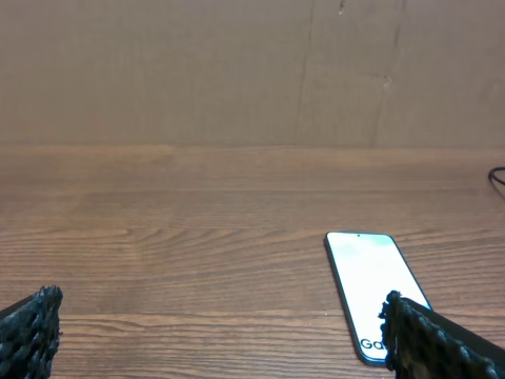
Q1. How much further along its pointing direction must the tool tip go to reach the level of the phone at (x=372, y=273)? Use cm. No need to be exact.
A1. Still 19 cm.

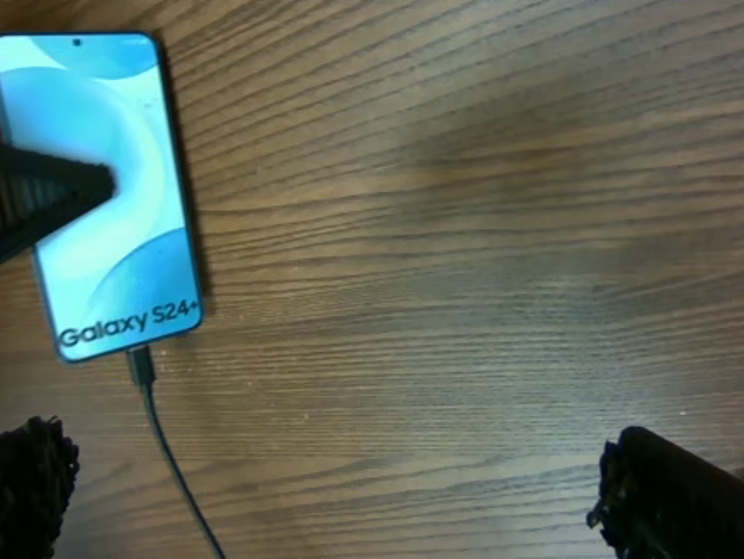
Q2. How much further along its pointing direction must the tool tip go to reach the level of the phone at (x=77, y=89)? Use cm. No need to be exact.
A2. Still 21 cm.

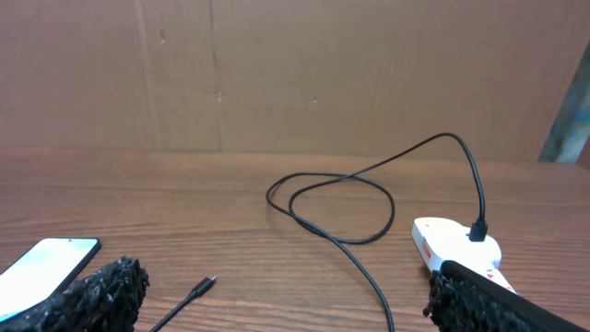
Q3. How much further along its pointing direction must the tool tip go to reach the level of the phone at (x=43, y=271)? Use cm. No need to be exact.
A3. Still 17 cm.

